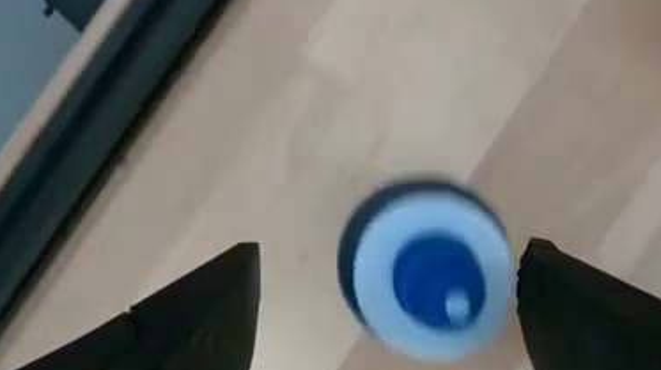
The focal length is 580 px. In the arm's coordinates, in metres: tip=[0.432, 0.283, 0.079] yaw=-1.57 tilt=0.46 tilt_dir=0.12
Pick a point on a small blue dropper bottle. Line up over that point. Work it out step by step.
Small blue dropper bottle: pixel (426, 275)
Spot straight below the gripper: (394, 268)
Gap right in the picture: about 0.005 m
Gap up in the picture: about 0.000 m
Picture right, in the arm's axes = (cos(yaw), sin(yaw)) = (cos(-1.57), sin(-1.57)) = (0.001, -1.000)
Picture up, in the arm's axes = (-sin(yaw), cos(yaw)) = (1.000, 0.001)
Move = gap right * picture right + gap up * picture up = 0.005 * (0.001, -1.000) + 0.000 * (1.000, 0.001) = (0.000, -0.005) m
Goal = tip + move = (0.432, 0.283) + (0.000, -0.005) = (0.432, 0.278) m
Distance to move = sqrt(0.000^2 + (-0.005)^2) = 0.005 m
Lined up already (within 0.02 m)? 0.005 < 0.02, so yes
